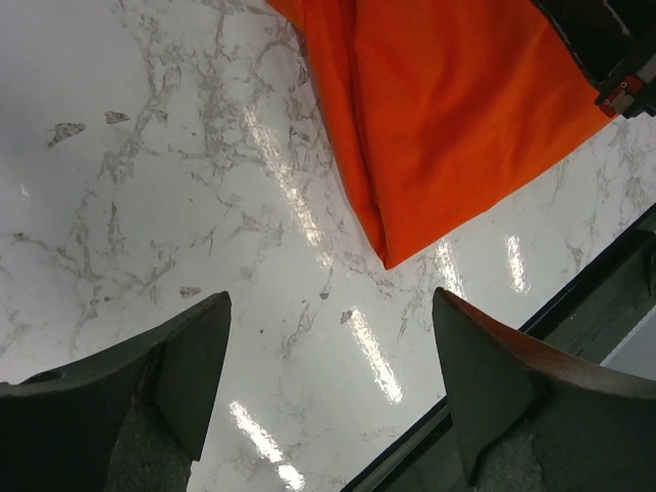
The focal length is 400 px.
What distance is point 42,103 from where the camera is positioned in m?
0.159

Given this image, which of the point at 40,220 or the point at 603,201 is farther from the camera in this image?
the point at 603,201

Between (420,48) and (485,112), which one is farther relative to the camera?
(485,112)

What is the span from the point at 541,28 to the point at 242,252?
0.219 m

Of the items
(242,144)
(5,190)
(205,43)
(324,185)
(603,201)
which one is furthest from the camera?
(603,201)

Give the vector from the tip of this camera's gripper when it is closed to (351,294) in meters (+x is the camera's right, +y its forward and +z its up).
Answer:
(0.013, 0.116, -0.013)

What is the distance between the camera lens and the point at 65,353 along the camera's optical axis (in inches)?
7.46

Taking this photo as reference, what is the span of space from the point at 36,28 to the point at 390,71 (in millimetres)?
150

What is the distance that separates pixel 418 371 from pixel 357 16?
25.5cm

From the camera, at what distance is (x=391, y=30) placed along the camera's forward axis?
0.626 ft

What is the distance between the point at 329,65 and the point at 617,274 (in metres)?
0.420

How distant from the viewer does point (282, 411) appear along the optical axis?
0.265m

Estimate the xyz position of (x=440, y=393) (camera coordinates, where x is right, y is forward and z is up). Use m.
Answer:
(0.092, 0.345, -0.126)

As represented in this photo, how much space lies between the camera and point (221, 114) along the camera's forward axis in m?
0.194

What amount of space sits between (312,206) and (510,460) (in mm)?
172

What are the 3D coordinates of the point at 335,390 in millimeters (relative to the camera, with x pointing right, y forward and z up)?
(1, 283, -101)

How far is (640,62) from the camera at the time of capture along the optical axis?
0.157 metres

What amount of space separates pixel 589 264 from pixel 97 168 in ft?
1.462

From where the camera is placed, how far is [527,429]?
7.6cm

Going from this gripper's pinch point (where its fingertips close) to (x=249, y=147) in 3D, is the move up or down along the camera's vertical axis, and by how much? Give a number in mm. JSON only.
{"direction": "up", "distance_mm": 70}

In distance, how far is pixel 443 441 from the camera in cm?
36.6

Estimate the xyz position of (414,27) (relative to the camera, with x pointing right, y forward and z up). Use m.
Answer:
(0.040, 0.200, 0.110)

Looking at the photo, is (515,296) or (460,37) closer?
(460,37)

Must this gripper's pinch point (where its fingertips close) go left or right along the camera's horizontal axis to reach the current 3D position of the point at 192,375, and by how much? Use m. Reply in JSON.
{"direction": "left", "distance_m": 0.037}

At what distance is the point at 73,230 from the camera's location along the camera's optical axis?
0.177m

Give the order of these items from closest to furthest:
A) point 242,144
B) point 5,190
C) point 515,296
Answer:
point 5,190, point 242,144, point 515,296

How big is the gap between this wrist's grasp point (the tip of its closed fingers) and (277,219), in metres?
0.088
